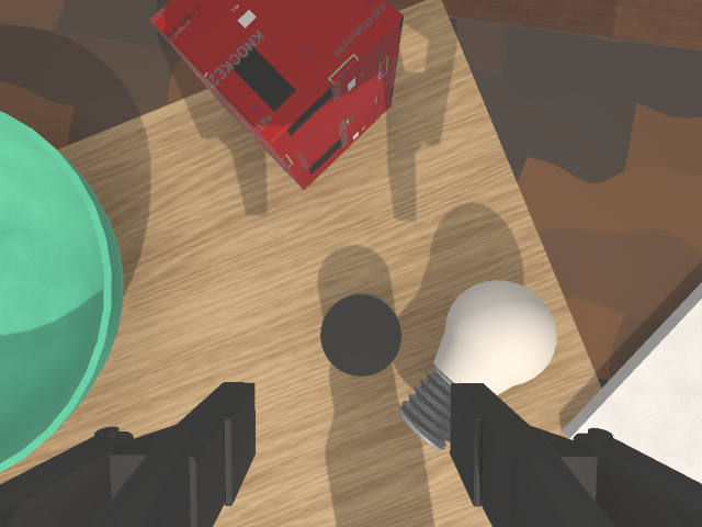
finger alignment to the cylinder seen at (361, 335): Right 4 mm and up 13 mm.
alignment offset from the tool axis to the spot at (507, 129): Right 77 mm and up 111 mm.
claw tip to the bulb seen at (483, 349) distance: 62 mm.
gripper-frame offset to the box seen at (292, 69): Left 20 mm, up 112 mm and forward 14 mm.
